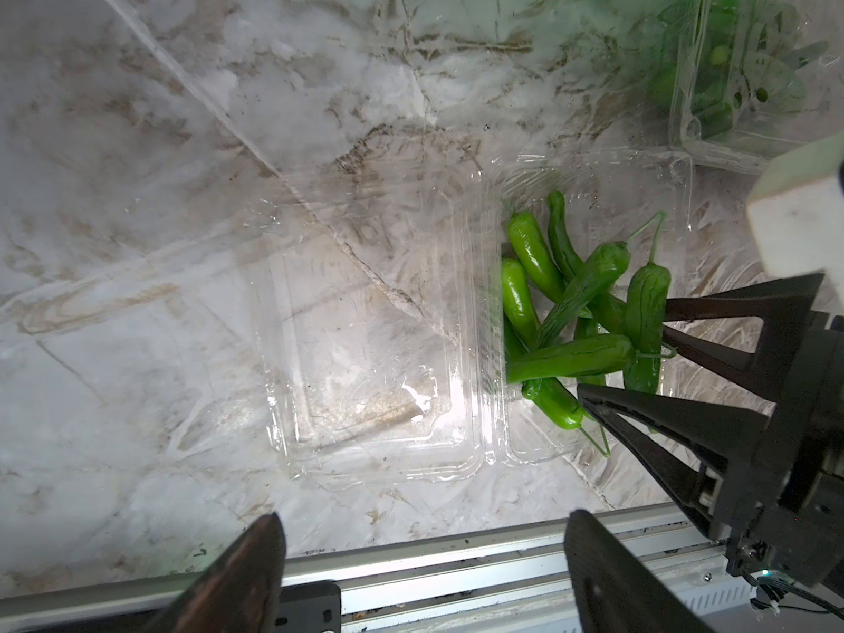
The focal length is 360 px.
How far to the side of the end effector does the small green pepper at (596, 354) lie? Answer in inches. Roughly is fine. Don't use digits. Right four inches.
Please state the horizontal and vertical adjustment that aligns the gripper's axis with the container at (617, 185). Answer in inches. Roughly is fine. Don't use digits. Right six inches and up two inches.
camera to the small green pepper at (596, 354) distance pls
Answer in inches. Roughly is fine. Don't use digits. Eight inches.
What's the approach distance from the fingertips to the container at (617, 185)? Answer in inches. Roughly is fine. Don't use digits. Nine inches.
